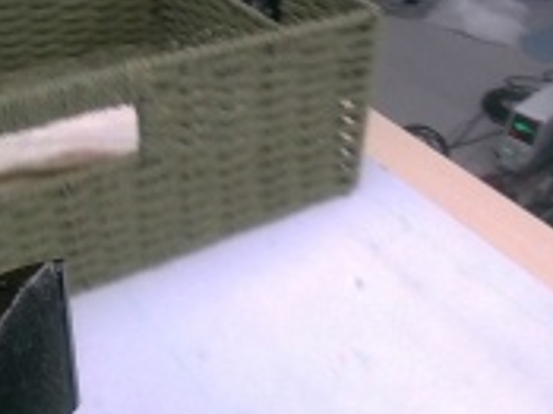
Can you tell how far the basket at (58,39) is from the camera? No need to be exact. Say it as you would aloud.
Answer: Five hundred sixty-one millimetres
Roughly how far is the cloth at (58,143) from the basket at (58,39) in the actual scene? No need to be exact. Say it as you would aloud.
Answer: One hundred seventy-four millimetres
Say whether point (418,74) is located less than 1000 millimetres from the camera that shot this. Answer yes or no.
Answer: No
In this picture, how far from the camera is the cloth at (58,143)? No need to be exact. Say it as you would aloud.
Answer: Four hundred twenty-two millimetres
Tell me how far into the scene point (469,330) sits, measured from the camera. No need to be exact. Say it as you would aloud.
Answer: Three hundred sixty-eight millimetres
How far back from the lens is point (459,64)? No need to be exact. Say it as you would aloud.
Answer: Two thousand two hundred fourteen millimetres
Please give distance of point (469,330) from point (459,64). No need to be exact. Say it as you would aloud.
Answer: One thousand nine hundred seventy millimetres
